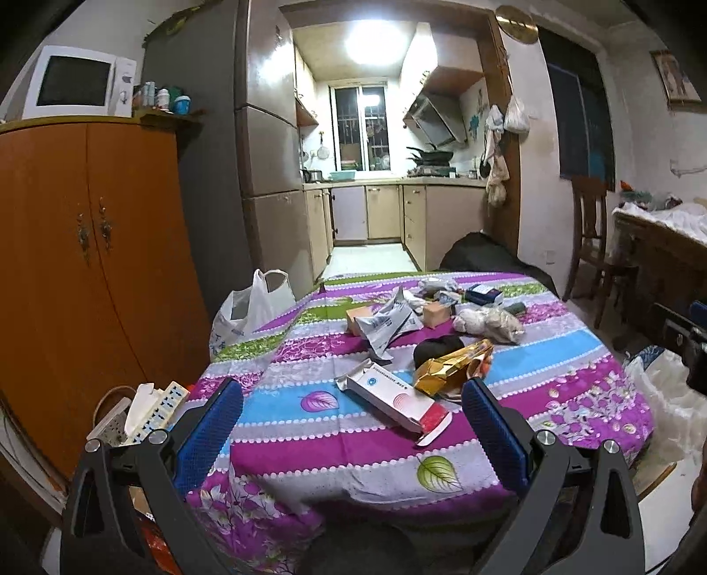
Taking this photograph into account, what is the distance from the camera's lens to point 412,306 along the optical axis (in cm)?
51.0

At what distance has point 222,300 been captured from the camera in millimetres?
988

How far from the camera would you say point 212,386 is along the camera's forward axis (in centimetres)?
43.2

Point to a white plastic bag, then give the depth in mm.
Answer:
(252, 310), 736 mm

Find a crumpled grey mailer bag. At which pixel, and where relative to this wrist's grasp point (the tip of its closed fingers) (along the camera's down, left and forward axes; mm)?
(385, 327), offset (5, -48, 268)

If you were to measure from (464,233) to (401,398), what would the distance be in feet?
5.883

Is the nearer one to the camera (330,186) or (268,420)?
(268,420)

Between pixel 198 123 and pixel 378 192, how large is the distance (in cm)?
263.7

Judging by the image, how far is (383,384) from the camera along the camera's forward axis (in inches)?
12.64

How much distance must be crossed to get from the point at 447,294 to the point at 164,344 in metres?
0.830

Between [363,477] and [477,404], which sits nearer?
[477,404]

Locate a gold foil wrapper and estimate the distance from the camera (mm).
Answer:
[451,367], 293 mm

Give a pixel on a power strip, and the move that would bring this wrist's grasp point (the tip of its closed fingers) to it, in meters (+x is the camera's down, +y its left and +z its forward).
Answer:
(150, 414), offset (0.224, 0.463, 0.325)

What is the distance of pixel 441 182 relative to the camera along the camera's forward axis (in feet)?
5.399

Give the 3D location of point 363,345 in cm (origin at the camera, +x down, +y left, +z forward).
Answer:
(7.1, -1.7, 43.3)

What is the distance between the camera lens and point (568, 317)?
438mm

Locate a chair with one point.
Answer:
(592, 248)

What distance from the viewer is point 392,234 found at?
10.992 feet

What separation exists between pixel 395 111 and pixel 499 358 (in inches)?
148.04

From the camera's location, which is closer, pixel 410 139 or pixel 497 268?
pixel 497 268

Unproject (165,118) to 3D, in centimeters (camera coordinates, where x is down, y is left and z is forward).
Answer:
(-60.6, 62.1, 58.2)

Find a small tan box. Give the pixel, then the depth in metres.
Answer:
(435, 314), 0.458 metres

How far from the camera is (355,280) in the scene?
707 millimetres
